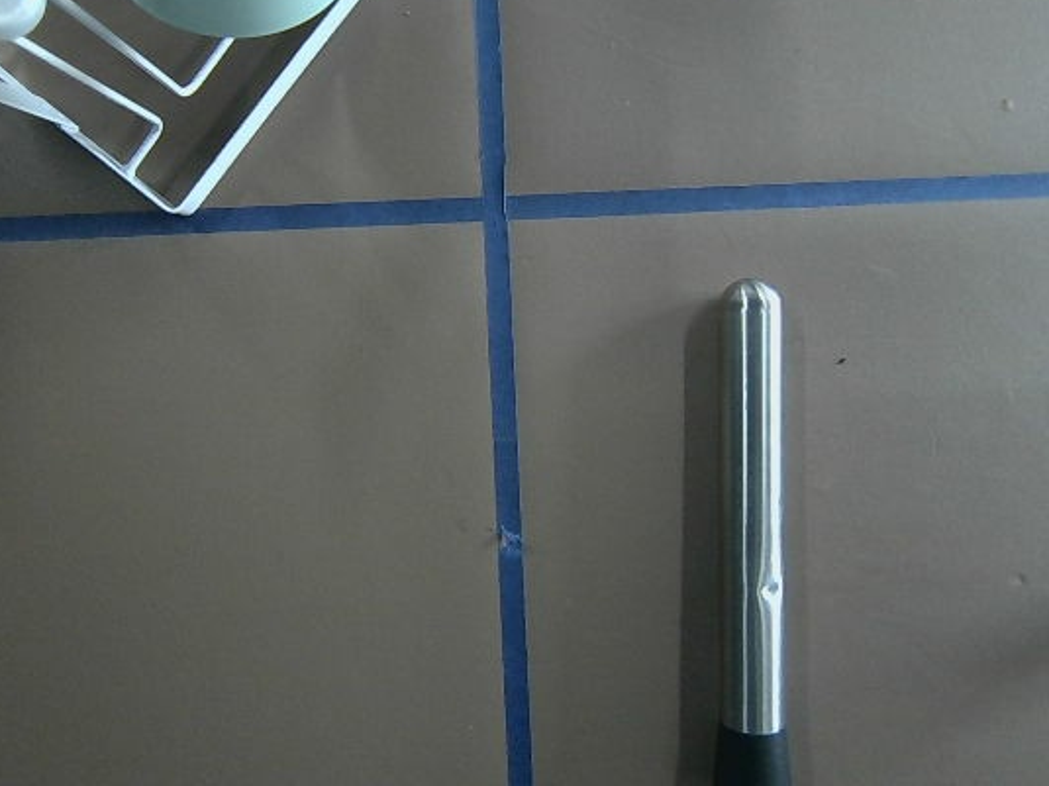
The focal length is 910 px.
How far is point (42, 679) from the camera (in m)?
0.361
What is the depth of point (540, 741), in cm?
36.5
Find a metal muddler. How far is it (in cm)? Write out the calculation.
Location: (751, 751)
Endpoints: (722, 533), (781, 533)
Size in the image = 781 - 722 = 59 px
Real size ~ 2.2 cm
Depth = focal length * real size / size in the image = 910 * 2.2 / 59 = 33.9 cm
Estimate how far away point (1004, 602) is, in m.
0.367
